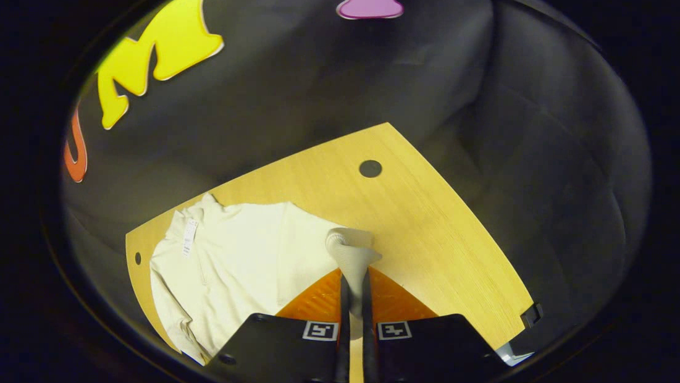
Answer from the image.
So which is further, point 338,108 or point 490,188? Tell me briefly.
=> When point 338,108 and point 490,188 are compared by camera distance, the farther is point 490,188.
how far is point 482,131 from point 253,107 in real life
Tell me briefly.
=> The vector from point 253,107 to point 482,131 has a length of 75.3 cm.
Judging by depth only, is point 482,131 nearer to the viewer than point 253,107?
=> nope
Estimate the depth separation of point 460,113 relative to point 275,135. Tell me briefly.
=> With point 275,135 set to zero depth, point 460,113 sits at 10.7 cm.
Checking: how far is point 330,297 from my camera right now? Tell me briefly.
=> The estimated depth of point 330,297 from the camera is 9.7 cm.
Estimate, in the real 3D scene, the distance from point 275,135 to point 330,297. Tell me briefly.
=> The distance of point 275,135 from point 330,297 is about 47.1 cm.
